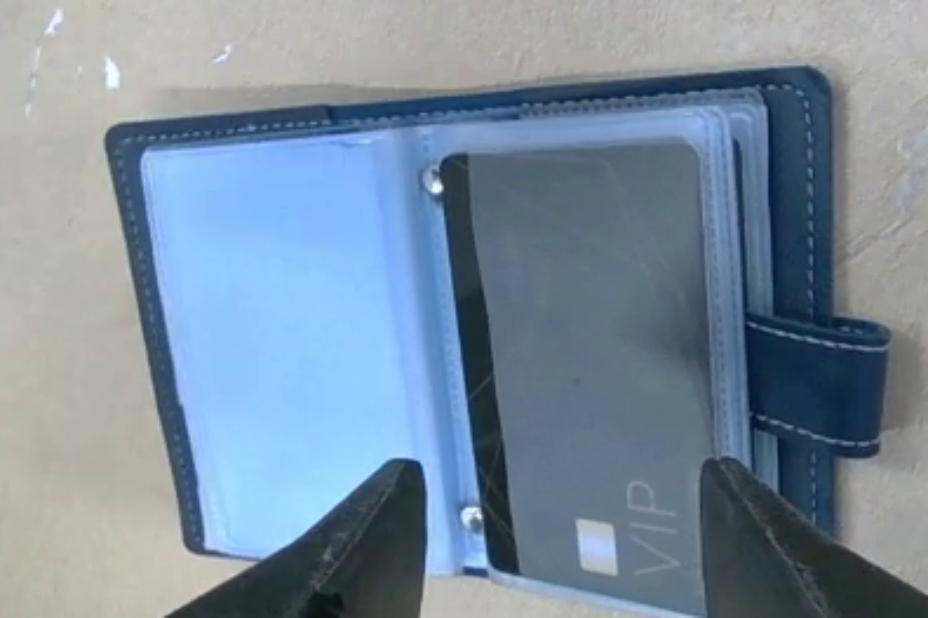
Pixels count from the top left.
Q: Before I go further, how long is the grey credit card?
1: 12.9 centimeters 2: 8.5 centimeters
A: 2
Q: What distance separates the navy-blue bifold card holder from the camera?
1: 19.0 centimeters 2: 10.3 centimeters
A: 1
